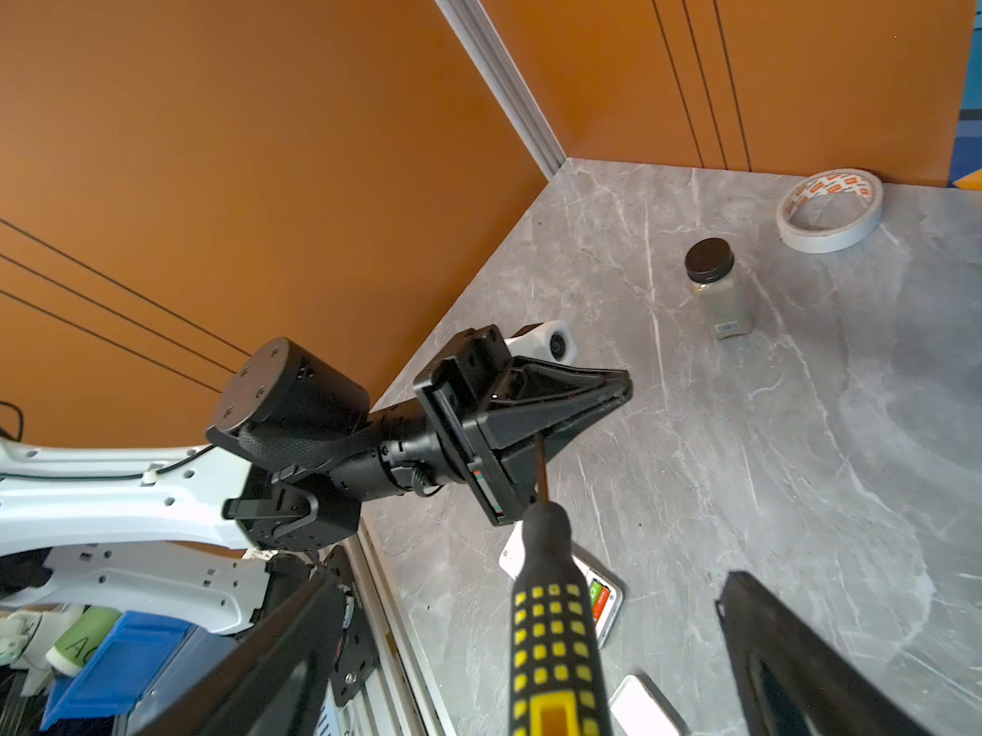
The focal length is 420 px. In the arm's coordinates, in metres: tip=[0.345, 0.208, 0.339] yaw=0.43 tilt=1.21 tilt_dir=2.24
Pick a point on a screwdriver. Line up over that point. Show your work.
Screwdriver: pixel (557, 679)
Going straight down, the gripper lands at: (524, 593)
Error right in the image ≈ 0.012 m
Error up in the image ≈ -0.015 m
Image right, in the arm's axes = (cos(yaw), sin(yaw)) = (cos(0.43), sin(0.43)) = (0.909, 0.417)
Image up, in the arm's axes = (-sin(yaw), cos(yaw)) = (-0.417, 0.909)
Move = error right × image right + error up × image up = 0.012 × (0.909, 0.417) + (-0.015) × (-0.417, 0.909) = (0.017, -0.009) m
Target = tip + move = (0.345, 0.208) + (0.017, -0.009) = (0.362, 0.199) m
Distance to move = √(0.017² + (-0.009)²) = 0.019 m
Lined up to begin with (within 0.02 m)? 0.019 < 0.02, so yes
